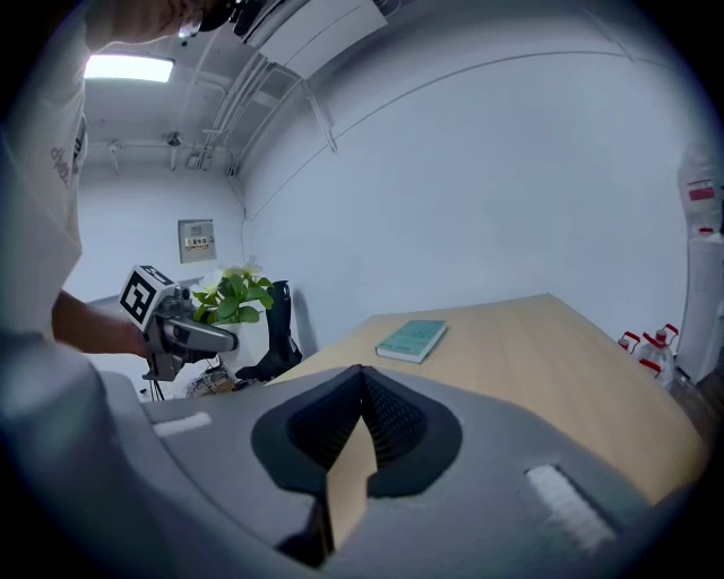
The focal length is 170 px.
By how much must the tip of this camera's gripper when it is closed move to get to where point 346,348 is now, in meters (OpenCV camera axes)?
(-0.062, 0.209, 0.578)

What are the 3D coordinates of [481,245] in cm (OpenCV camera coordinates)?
(59.0, -20.1, 74.4)

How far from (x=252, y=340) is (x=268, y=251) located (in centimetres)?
191.2

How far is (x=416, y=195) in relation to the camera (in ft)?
2.848

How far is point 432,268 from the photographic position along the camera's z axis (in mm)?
906

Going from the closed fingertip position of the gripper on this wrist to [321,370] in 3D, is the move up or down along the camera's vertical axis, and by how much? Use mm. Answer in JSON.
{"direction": "down", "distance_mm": 234}

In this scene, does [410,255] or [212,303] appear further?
[410,255]

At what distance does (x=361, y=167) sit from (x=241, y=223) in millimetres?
1933

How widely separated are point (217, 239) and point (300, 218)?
4.408ft

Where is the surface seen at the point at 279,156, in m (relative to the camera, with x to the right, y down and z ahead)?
(-0.875, -1.363, 1.437)

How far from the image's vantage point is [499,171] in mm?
611

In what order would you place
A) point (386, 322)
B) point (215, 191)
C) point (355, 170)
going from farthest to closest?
1. point (215, 191)
2. point (355, 170)
3. point (386, 322)

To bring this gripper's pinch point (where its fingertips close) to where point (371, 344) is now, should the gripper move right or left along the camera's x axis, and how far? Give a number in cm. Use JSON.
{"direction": "right", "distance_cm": 4.1}

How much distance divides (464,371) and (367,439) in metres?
0.272

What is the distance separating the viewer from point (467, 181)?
0.710 metres

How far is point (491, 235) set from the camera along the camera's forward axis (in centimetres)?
70.7

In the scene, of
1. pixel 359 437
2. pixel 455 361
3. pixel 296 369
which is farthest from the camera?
pixel 296 369

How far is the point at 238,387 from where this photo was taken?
1.611 m

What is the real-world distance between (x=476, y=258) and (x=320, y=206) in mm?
1148

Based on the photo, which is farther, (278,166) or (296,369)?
(278,166)

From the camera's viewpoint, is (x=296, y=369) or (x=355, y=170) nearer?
(x=296, y=369)

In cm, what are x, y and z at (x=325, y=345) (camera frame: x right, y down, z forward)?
(-36.2, 56.6, 155.4)

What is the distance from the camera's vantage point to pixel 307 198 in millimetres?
1327

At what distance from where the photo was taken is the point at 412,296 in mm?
1002

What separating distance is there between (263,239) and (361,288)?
146.6cm

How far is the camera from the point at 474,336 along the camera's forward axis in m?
0.494

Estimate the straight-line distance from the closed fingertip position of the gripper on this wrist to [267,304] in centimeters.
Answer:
20.5
